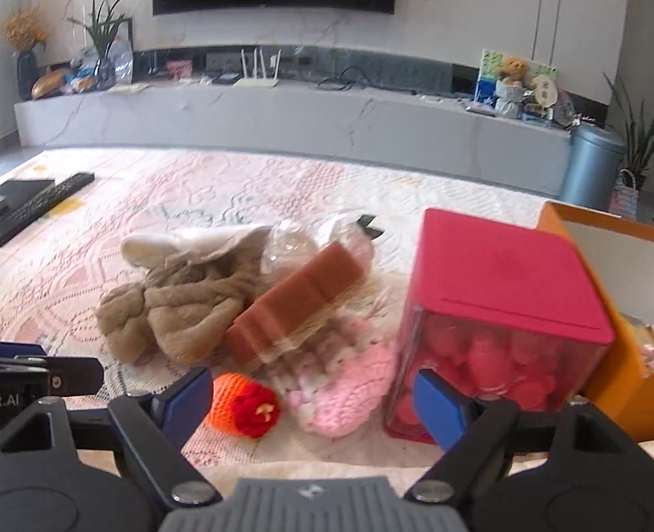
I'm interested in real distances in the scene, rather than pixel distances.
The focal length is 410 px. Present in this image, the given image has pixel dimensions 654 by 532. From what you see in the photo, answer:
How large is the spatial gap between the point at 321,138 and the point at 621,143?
1362 mm

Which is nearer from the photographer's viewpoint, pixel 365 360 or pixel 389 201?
pixel 365 360

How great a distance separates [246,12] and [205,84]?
0.433m

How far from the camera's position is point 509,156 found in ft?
5.555

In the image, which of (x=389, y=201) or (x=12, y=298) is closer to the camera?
(x=12, y=298)

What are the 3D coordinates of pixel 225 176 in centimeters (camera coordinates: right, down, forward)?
(-15.3, -13.6, 59.7)

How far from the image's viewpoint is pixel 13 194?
53.2 cm

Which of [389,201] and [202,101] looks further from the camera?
[202,101]

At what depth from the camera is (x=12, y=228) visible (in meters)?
0.441

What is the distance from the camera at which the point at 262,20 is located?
1.755 meters

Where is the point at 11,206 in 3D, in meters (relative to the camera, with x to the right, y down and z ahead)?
(-0.494, -0.098, 0.495)

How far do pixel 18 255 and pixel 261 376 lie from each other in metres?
0.376

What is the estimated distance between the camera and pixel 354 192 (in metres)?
0.584

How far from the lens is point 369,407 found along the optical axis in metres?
0.231

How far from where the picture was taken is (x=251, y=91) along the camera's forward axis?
173.2 centimetres

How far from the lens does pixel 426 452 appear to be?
10.00 inches

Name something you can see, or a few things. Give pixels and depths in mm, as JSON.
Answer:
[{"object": "pink box", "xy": [501, 303], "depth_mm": 205}, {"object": "tan plush cloth", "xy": [174, 314], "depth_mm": 279}, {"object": "brown sponge", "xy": [305, 303], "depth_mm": 221}, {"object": "white cloth", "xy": [190, 243], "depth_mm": 300}, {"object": "orange-and-red crochet ball", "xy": [245, 404], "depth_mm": 235}]

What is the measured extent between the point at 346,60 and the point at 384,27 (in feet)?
0.845
